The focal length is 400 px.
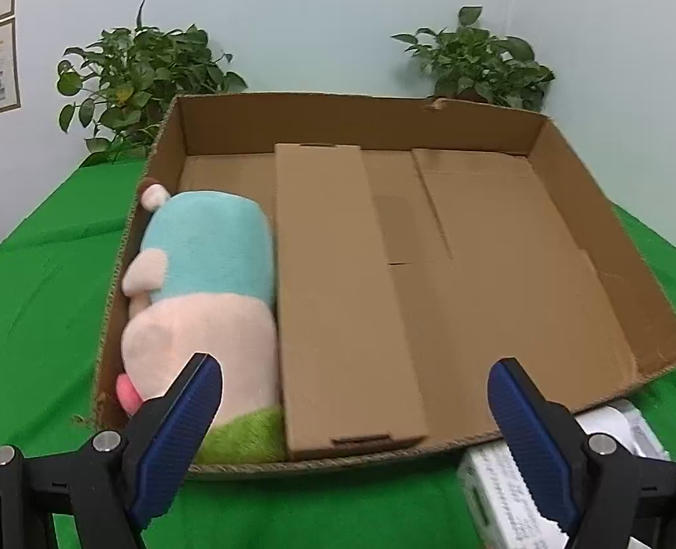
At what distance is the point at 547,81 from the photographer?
0.877 metres

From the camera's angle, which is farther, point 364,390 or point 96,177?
point 96,177

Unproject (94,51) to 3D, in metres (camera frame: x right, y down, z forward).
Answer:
(-0.683, -0.600, 0.829)

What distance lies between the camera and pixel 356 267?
0.265 meters

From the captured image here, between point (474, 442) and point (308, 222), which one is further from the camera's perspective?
point (308, 222)

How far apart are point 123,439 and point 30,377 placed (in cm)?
32.4

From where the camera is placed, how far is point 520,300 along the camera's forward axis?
1.101ft

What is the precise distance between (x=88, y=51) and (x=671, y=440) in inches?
54.15

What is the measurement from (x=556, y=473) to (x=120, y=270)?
25.0 cm

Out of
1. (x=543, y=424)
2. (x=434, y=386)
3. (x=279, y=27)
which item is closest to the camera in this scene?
(x=543, y=424)

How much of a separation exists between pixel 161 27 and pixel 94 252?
85.4 centimetres

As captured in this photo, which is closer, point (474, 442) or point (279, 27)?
point (474, 442)

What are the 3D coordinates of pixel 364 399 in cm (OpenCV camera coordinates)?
(1.4, 6.8, 21.1)

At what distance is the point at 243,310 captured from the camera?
21.7cm

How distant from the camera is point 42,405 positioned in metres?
0.261

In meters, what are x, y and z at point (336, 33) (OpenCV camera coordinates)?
(-0.009, -0.699, 1.017)

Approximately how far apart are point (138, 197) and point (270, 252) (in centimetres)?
10.8

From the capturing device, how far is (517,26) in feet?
3.128

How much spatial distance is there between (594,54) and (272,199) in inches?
33.53

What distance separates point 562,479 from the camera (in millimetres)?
62

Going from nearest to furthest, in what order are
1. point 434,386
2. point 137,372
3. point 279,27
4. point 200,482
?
point 137,372 → point 200,482 → point 434,386 → point 279,27

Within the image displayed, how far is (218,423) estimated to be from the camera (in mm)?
187

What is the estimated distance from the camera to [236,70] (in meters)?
1.042
